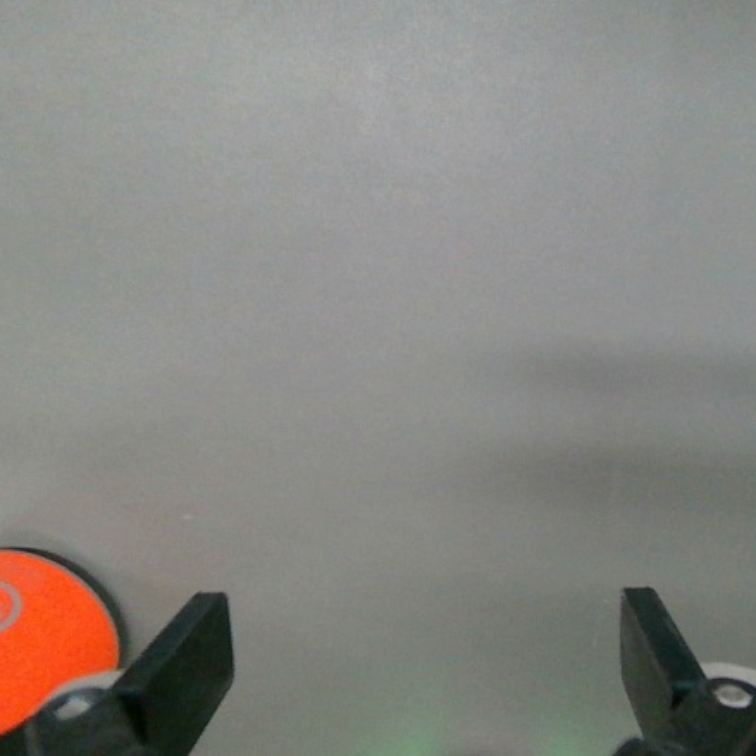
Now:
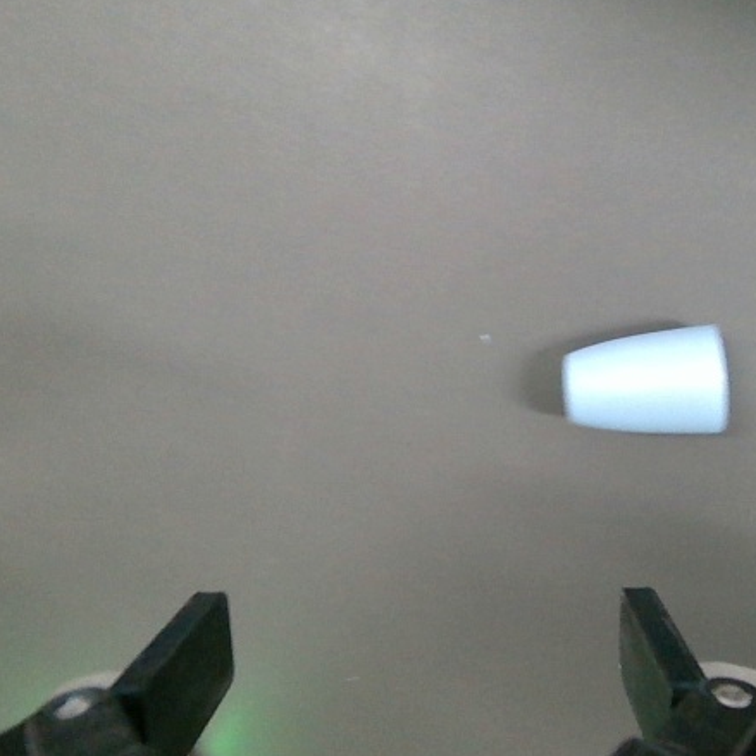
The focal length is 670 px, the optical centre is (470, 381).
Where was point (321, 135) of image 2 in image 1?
[623, 176]
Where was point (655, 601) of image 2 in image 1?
on the gripper
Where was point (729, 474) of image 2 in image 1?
out of view
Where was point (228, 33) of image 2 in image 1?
[519, 98]
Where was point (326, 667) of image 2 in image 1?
hidden
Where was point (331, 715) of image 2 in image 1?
hidden
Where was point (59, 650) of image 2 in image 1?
[401, 730]
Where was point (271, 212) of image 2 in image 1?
[580, 262]
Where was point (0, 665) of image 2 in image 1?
out of view
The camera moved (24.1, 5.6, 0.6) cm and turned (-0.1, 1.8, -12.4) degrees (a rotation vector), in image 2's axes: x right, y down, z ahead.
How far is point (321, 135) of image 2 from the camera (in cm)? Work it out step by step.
In image 1: (623, 176)
Lens distortion: small
With the camera's turn undone = (623, 176) rotated by (0.1, -1.8, 12.4) degrees = (641, 211)
Disparity in x = 641 - 321 = 320 px
Pixels from centre = 641 - 470 = 171 px
Depth = (focal length × move right - pixels from centre × move ahead) / disparity = (670 × 24.1 - 171 × 0.6) / 320 = (16147 - 102.6) / 320 = 16044.4 / 320 = 50.1 cm
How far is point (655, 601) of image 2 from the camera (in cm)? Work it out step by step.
In image 1: it moves with the camera, so can't triangulate
Depth ≈ 14.2 cm
